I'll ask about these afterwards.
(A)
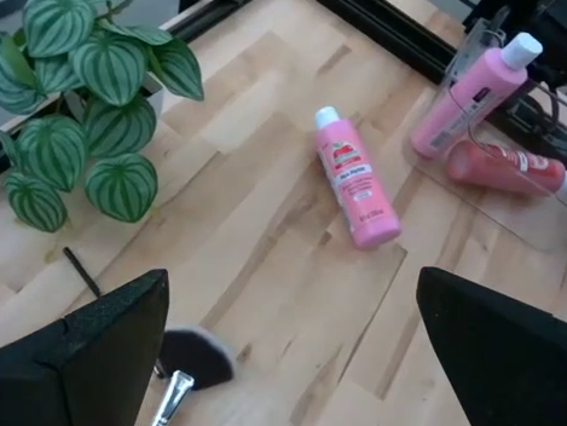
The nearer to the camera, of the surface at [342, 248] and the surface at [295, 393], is the surface at [295, 393].
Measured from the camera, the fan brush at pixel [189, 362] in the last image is 31.2 cm away.
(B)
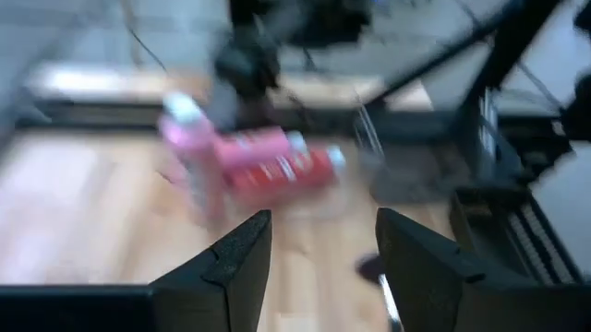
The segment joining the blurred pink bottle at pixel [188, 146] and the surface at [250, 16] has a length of 23.0 cm.
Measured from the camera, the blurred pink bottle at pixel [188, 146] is 28.3 cm away.
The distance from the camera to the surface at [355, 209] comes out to 41.1 cm.
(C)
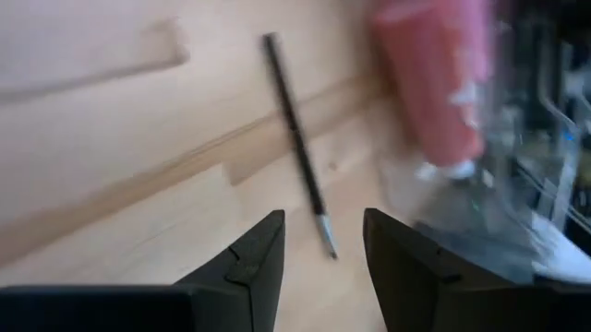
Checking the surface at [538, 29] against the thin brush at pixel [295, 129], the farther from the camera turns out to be the surface at [538, 29].
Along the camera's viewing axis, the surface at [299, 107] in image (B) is 50.9 cm out.
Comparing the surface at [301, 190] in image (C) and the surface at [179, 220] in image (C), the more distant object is the surface at [301, 190] in image (C).
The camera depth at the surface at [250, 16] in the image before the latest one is 40.8 cm.
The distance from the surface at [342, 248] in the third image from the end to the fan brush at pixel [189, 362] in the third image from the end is 19.3 cm.
